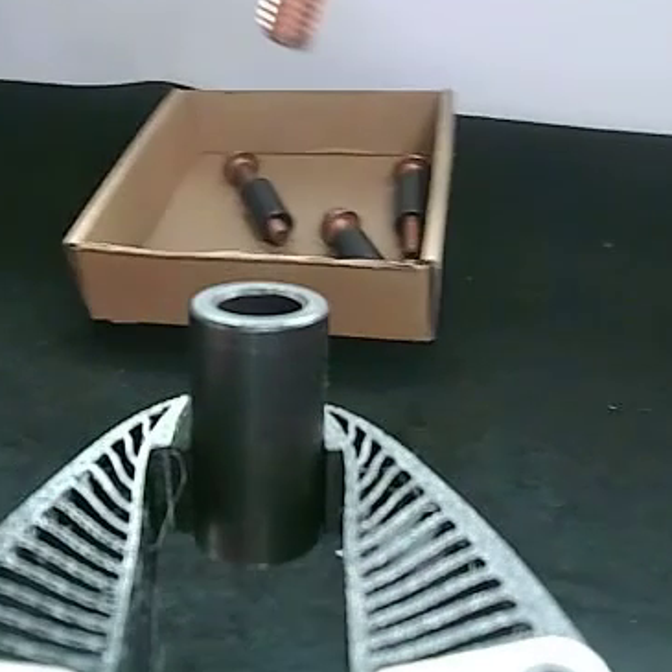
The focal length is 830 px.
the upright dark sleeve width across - 19 mm
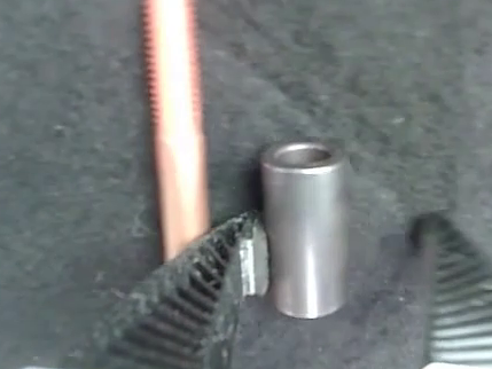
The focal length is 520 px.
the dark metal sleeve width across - 19 mm
